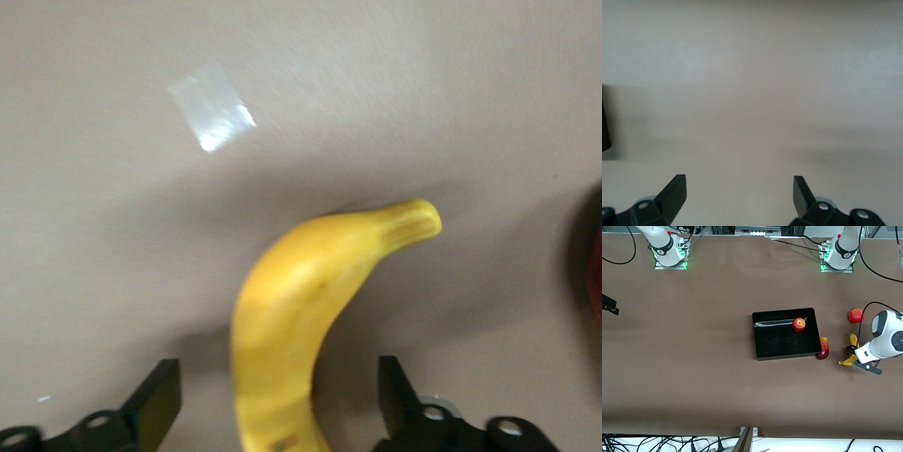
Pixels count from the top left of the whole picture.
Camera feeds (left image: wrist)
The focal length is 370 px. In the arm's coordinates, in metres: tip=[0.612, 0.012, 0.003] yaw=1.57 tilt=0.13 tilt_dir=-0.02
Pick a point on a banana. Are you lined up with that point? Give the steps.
Banana: at (301, 301)
Spot straight below the gripper: (281, 367)
Error right in the image ≈ 0.011 m
Error up in the image ≈ 0.040 m
Image right, in the arm's axes = (cos(yaw), sin(yaw)) = (cos(1.57), sin(1.57)) = (0.001, 1.000)
Image up, in the arm's axes = (-sin(yaw), cos(yaw)) = (-1.000, 0.001)
Move = error right * image right + error up * image up = 0.011 * (0.001, 1.000) + 0.040 * (-1.000, 0.001) = (-0.040, 0.011) m
Goal = tip + move = (0.612, 0.012) + (-0.040, 0.011) = (0.572, 0.023) m
Distance to move = sqrt((-0.040)^2 + 0.011^2) = 0.041 m
Lined up (within 0.02 m)? 0.041 >= 0.02, so no
